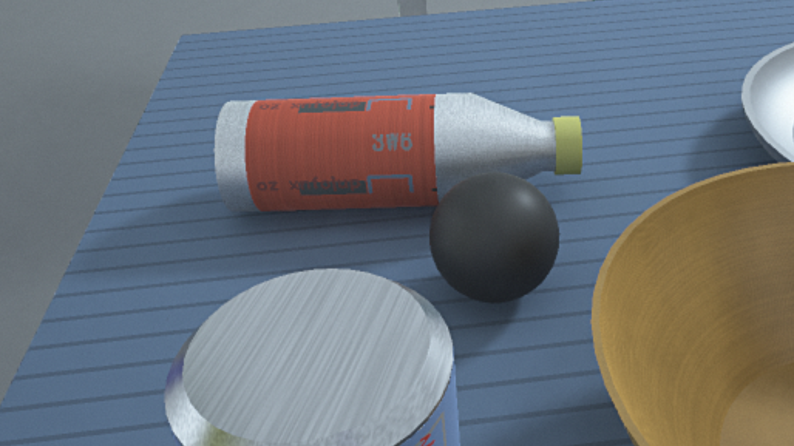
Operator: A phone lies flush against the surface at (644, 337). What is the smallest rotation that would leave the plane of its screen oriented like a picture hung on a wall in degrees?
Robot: 35°
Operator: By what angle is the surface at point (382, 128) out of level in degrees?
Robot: 37°
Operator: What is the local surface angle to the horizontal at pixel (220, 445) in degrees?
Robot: 45°
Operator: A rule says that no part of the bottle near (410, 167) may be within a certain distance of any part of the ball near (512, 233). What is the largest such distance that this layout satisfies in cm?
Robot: 2 centimeters
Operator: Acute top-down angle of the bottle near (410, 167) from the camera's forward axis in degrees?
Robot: 82°
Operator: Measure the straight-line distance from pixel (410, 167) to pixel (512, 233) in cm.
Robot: 9 centimeters
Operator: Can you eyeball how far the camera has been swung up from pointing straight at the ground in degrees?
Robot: 56°
